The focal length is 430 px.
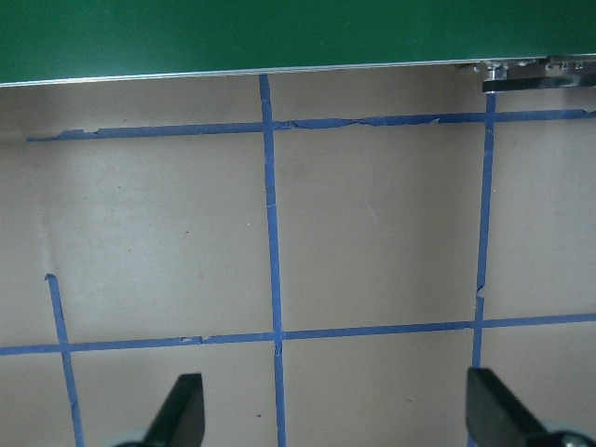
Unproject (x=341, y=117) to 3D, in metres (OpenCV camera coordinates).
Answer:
(0.044, -0.112, 0.454)

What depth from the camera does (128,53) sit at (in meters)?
0.367

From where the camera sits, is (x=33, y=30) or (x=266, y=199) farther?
(x=266, y=199)

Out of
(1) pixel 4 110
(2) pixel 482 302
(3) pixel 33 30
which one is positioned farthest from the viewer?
(2) pixel 482 302

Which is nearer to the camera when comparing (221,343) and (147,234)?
(147,234)

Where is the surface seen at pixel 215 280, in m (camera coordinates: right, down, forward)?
(-0.094, 0.063, 0.486)

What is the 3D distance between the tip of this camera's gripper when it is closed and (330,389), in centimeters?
38.7

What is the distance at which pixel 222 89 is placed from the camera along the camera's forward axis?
44.3cm

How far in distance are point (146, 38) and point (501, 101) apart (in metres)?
0.356

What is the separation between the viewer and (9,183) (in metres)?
0.454

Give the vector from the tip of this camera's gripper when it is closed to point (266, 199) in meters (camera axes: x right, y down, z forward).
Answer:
(-0.047, -0.085, 0.308)

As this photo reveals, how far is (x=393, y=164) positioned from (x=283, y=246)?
149mm

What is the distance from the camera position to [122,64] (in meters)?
0.368

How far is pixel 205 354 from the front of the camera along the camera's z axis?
50.3cm

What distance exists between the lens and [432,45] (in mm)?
375

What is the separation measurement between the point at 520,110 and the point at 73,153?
47.4 centimetres

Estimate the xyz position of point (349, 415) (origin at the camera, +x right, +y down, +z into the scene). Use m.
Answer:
(0.062, 0.234, 0.528)

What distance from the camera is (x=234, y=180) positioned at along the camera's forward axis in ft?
1.519

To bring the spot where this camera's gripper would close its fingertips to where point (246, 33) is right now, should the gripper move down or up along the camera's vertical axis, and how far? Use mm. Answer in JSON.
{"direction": "up", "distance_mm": 221}

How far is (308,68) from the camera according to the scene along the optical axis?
14.74 inches

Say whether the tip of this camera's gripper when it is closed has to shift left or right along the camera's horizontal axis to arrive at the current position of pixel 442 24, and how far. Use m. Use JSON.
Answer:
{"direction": "right", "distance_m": 0.112}

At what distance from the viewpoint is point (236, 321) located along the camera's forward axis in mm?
497

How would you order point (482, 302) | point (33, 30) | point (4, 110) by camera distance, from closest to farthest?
point (33, 30)
point (4, 110)
point (482, 302)

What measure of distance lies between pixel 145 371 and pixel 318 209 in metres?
0.276

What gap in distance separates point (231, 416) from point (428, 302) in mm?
273

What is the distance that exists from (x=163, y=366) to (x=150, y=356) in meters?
0.019

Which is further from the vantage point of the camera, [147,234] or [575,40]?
[147,234]
